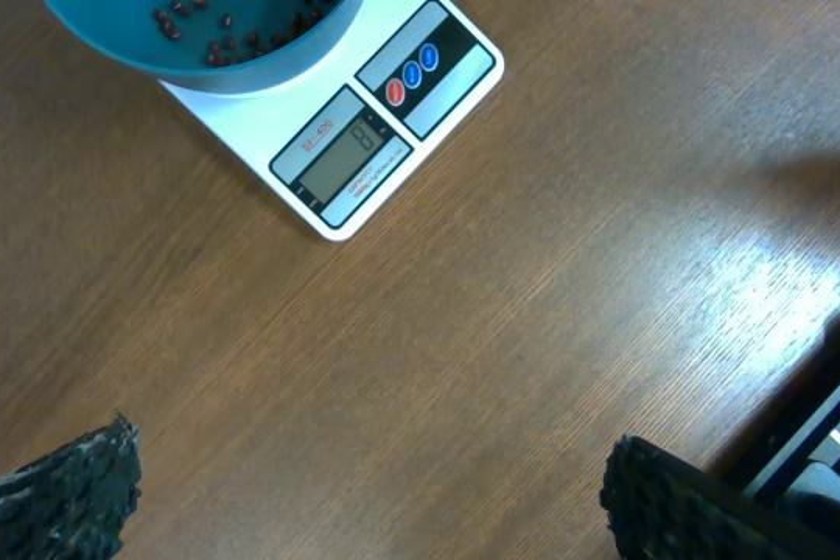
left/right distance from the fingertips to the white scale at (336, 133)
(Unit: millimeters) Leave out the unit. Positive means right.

-25

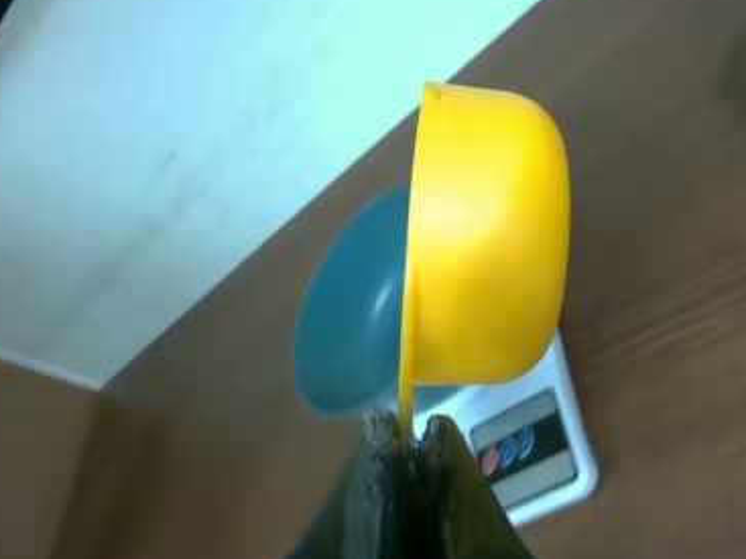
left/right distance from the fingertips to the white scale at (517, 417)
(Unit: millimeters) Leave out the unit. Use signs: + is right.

59

